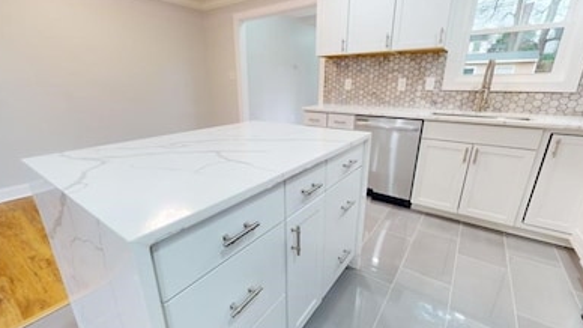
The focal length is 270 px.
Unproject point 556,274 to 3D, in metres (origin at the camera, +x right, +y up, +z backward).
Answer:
(1.63, -0.68, -1.68)

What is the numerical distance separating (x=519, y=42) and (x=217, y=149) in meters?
2.62

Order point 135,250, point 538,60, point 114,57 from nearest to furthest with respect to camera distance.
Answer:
point 135,250
point 538,60
point 114,57

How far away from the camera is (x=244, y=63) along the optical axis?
152 inches

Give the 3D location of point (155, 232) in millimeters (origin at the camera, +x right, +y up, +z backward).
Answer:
(-267, -134, -528)

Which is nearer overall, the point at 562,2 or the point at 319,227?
the point at 319,227

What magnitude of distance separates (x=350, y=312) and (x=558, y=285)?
126 cm

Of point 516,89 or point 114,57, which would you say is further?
point 114,57

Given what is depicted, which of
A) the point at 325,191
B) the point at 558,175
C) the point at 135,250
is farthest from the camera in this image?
the point at 558,175

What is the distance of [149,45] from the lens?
3508 mm

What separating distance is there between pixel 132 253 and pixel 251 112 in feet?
14.4

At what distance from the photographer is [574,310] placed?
1.42 m

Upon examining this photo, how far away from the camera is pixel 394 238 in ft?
6.73

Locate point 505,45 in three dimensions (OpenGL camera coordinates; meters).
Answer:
(1.79, 0.99, -2.30)

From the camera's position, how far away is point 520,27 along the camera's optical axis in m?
2.21

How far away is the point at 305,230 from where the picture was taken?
1.11m

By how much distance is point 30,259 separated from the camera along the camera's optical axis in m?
1.82

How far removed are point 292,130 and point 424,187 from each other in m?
1.42

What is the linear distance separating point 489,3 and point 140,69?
12.4 ft

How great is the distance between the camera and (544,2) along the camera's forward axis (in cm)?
214

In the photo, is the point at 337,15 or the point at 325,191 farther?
the point at 337,15

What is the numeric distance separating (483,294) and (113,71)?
4.08m

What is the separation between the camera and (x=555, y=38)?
2124 mm
